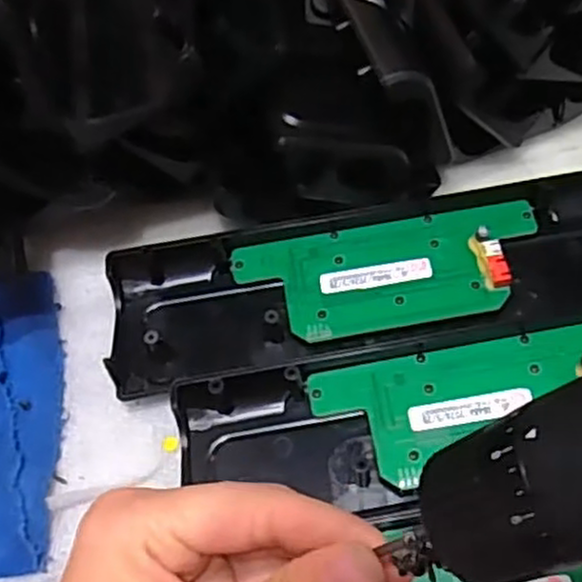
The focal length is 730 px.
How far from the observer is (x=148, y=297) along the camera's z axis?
1.108 ft

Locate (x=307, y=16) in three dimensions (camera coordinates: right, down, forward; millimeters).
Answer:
(8, -130, 350)

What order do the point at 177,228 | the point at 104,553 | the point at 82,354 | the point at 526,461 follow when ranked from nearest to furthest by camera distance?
the point at 526,461, the point at 104,553, the point at 82,354, the point at 177,228

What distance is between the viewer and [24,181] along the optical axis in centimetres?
30.6

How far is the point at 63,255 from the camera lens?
0.37 metres

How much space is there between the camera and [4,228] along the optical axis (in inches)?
12.51

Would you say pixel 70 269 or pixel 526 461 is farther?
pixel 70 269

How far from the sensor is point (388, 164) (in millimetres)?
326

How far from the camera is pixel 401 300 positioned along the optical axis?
1.035ft

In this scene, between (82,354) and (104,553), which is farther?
(82,354)

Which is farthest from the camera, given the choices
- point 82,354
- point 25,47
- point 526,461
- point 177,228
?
point 177,228

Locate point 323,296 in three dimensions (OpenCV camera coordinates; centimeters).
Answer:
(1.4, 0.3, 32.1)

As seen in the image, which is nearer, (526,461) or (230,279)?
(526,461)

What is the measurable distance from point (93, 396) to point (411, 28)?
21.6 cm

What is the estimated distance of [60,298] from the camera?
34.8 cm

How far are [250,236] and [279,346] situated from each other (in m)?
0.06

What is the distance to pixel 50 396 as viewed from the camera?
1.049ft

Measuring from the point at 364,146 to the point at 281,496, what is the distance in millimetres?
172

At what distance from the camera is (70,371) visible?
12.85 inches

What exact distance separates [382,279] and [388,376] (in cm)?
4.7

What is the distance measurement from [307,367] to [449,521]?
0.507 feet

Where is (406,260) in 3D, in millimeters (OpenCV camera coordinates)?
(52, -14, 326)

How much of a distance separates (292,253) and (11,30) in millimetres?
142
